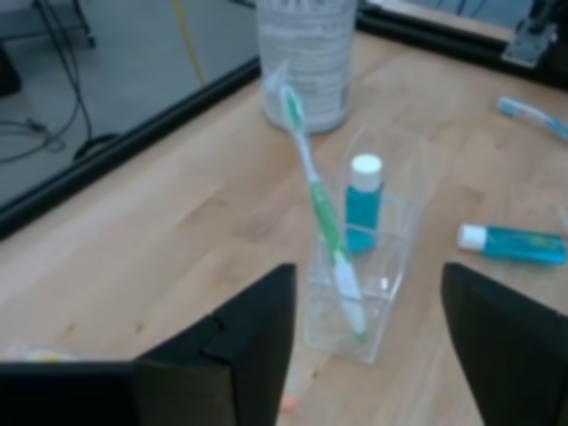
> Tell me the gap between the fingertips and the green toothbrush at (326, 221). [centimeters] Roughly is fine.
16
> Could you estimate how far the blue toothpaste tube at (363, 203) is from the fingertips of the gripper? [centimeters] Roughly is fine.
21
